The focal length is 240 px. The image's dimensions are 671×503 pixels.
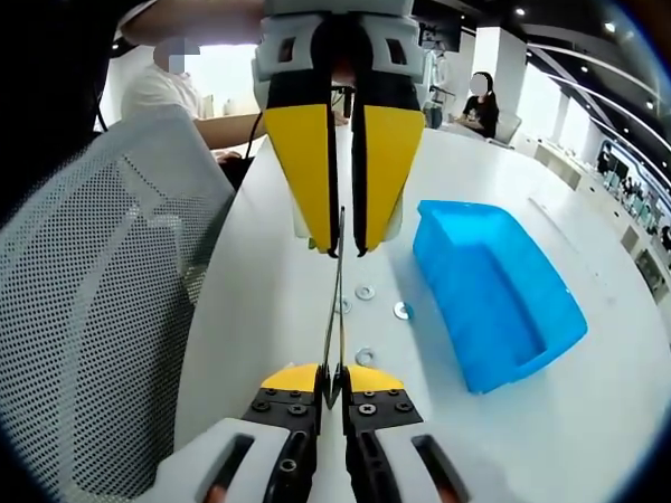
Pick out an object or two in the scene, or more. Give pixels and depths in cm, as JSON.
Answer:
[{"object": "white table", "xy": [260, 299], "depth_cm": 17.9}, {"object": "blue container", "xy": [483, 282], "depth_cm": 19.9}]

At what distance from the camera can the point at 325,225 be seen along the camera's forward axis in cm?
6.4

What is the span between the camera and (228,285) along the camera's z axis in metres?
0.19

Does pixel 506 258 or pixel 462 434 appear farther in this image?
pixel 506 258

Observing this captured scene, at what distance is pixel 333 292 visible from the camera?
0.19 metres

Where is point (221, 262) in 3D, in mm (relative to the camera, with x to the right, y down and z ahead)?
(-107, 9, 205)

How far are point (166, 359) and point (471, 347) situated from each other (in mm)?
237

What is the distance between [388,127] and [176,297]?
8.74 inches

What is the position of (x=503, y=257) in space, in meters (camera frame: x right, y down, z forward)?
(0.183, 0.005, 0.211)

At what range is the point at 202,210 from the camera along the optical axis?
0.25m

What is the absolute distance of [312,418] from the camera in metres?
0.07

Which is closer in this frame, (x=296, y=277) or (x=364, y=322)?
(x=364, y=322)

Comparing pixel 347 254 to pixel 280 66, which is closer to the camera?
pixel 280 66

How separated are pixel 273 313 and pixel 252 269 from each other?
0.05 m

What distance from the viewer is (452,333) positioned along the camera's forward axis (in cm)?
15.5

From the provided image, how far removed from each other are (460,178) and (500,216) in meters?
0.21

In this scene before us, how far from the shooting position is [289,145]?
6.3 cm

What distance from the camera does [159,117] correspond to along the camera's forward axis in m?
0.18
